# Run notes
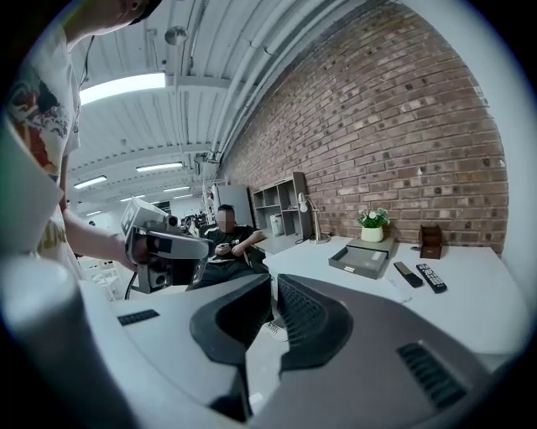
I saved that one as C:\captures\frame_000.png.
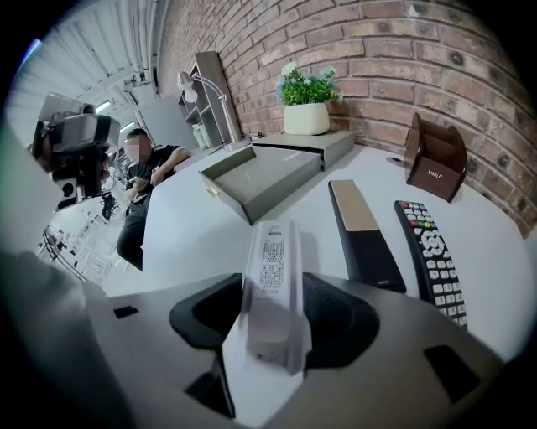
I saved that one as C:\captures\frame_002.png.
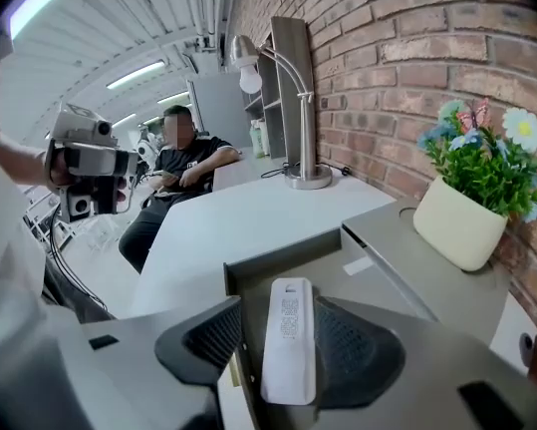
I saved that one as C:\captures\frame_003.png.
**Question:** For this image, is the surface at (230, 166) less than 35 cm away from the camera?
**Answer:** No.

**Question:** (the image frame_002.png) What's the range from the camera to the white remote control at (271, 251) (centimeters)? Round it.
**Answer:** Approx. 10 cm.

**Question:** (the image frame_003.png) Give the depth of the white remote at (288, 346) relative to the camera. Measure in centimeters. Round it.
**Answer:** Approx. 11 cm.

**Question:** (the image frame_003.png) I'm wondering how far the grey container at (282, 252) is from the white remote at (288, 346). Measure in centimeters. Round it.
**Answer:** Approx. 11 cm.

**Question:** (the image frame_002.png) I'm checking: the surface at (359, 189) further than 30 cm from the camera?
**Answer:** No.

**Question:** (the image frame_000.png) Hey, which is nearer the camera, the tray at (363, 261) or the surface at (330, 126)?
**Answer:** The tray at (363, 261).

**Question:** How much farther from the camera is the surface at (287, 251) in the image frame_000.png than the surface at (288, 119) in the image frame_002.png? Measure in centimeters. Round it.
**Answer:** 56 cm.

